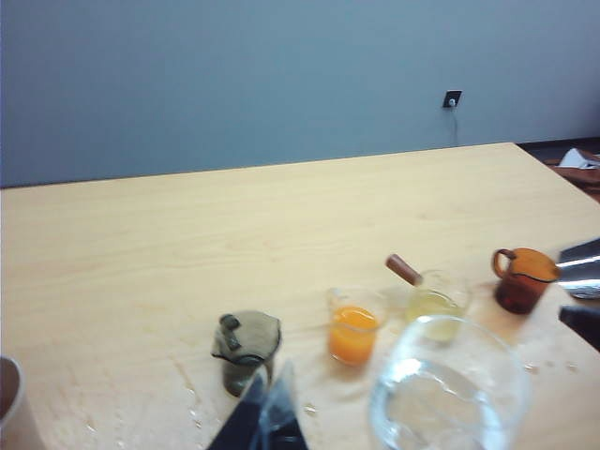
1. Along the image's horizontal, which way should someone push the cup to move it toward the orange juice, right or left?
left
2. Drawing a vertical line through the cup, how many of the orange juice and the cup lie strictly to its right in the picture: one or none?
none
